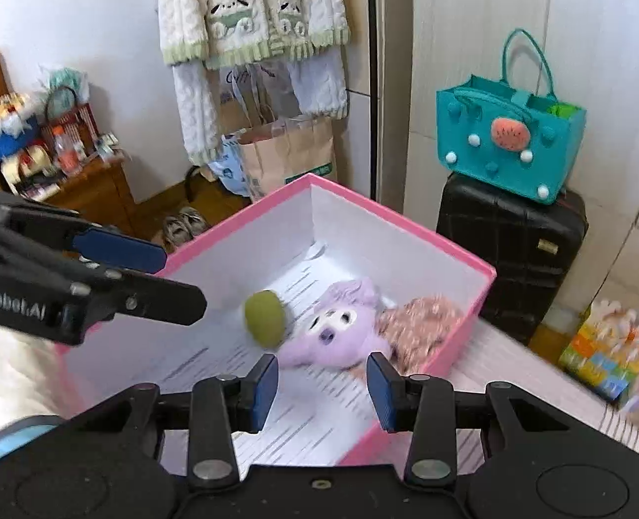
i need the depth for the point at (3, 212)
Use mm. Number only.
138
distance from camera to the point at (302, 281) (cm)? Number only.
41
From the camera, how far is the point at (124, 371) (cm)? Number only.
29
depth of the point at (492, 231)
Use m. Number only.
0.79
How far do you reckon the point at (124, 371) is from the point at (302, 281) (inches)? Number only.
8
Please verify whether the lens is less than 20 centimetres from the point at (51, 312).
Yes
